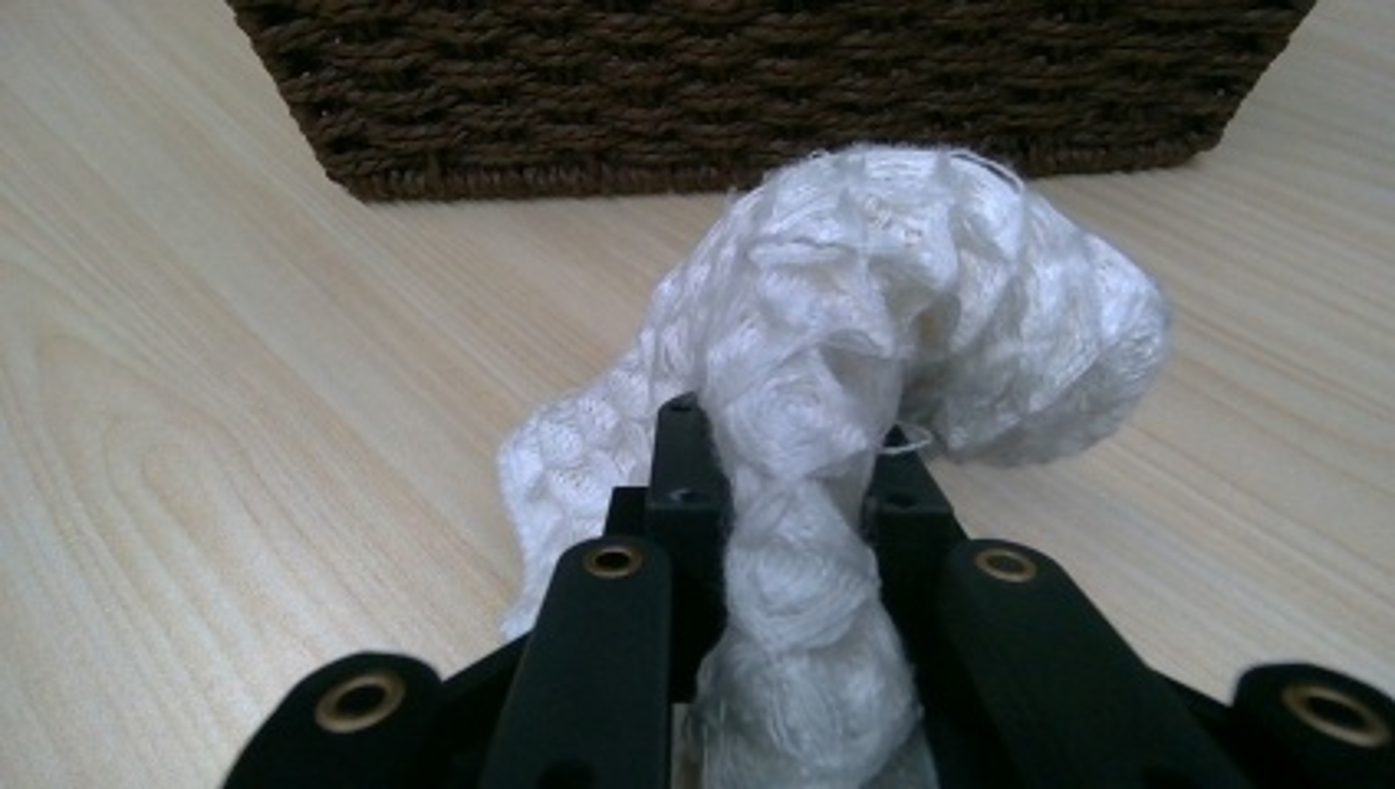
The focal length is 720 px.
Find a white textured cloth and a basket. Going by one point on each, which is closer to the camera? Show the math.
White textured cloth: at (893, 294), depth ≈ 8.2 cm
Basket: at (458, 96), depth ≈ 18.0 cm
Compare the depths: 8.2 < 18.0
Closer: white textured cloth
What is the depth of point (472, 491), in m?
0.158
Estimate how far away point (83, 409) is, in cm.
17.0
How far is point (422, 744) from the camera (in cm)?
5.3
